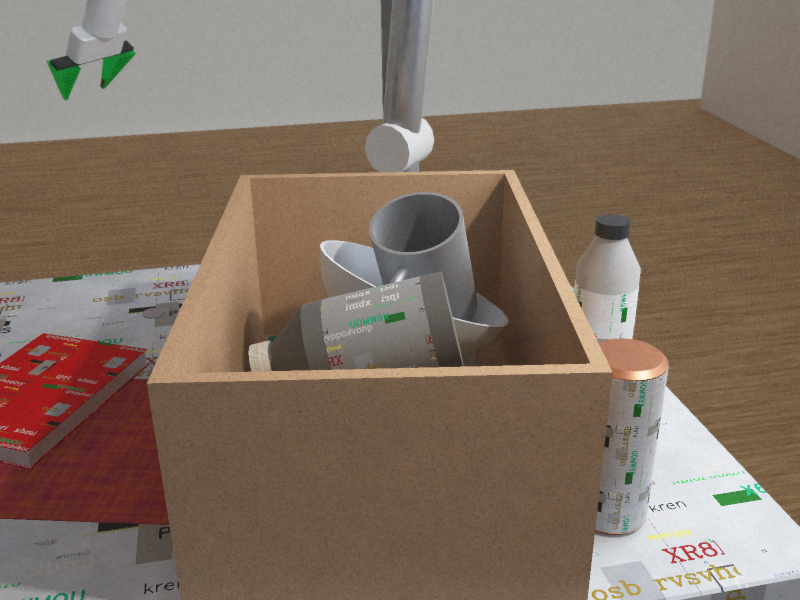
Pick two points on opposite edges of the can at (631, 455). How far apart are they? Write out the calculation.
True size ≈ 13.7 cm
Endpoints: (630, 531), (634, 340)
Size in pixels = √((634 − 630)² + (531 − 340)²) = 191 px
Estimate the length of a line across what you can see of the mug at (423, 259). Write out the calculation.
True size ≈ 7.3 cm
Endpoints: (378, 267), (468, 252)
Size in pixels = √((468 − 378)² + (267 − 252)²) = 91 px
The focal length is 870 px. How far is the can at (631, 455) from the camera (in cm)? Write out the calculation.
Distance from the camera = focal length × true size / size in pixels = 870 × 13.7 / 191 = 62.4 cm
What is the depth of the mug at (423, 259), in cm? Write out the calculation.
Distance from the camera = focal length × true size / size in pixels = 870 × 7.3 / 91 = 69.8 cm
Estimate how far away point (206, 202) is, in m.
3.90
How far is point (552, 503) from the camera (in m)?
0.53
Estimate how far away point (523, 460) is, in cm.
51.2
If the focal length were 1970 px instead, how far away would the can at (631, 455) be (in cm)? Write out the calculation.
Distance from the camera = focal length × true size / size in pixels = 1970 × 13.7 / 191 = 141.3 cm
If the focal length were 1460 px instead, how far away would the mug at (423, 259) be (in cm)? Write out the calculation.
Distance from the camera = focal length × true size / size in pixels = 1460 × 7.3 / 91 = 117.1 cm
